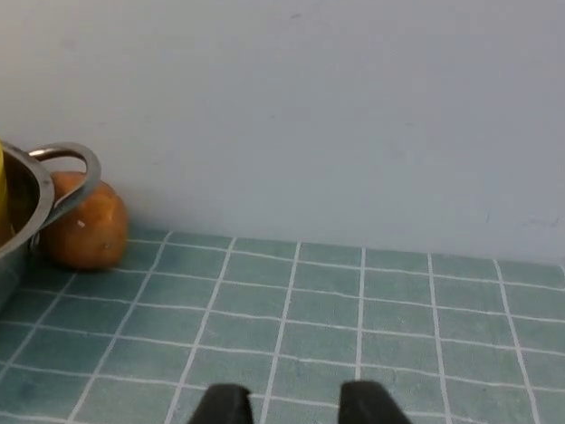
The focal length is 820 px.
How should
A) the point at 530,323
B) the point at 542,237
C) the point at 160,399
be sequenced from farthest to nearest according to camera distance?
the point at 542,237
the point at 530,323
the point at 160,399

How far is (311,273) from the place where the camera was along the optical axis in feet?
1.91

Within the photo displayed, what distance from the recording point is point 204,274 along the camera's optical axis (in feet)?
1.88

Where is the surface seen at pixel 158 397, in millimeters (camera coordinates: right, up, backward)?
(-67, -100, -441)

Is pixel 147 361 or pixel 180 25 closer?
pixel 147 361

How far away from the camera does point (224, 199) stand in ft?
2.02

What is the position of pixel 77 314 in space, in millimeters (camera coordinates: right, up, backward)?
(-129, -65, -513)

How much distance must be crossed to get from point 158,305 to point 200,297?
0.098ft

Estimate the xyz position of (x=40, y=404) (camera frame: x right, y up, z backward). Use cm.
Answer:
(-12.8, -10.2, -43.1)

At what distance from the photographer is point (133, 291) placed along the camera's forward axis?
544 mm

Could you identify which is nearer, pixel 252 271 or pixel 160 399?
pixel 160 399

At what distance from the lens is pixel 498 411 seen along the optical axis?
0.44m

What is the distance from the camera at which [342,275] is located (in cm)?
58.0

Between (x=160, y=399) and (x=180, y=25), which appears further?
(x=180, y=25)

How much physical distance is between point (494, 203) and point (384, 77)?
0.410ft

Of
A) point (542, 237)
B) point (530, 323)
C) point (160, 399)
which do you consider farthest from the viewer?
point (542, 237)

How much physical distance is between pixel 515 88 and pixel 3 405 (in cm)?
37.9

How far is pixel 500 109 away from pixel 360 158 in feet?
0.33

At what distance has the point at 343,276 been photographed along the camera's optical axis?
580mm

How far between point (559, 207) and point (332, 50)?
0.20 m

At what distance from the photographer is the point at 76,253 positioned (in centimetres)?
53.8

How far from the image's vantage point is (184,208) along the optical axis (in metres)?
0.62

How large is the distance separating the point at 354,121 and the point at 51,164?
222 millimetres
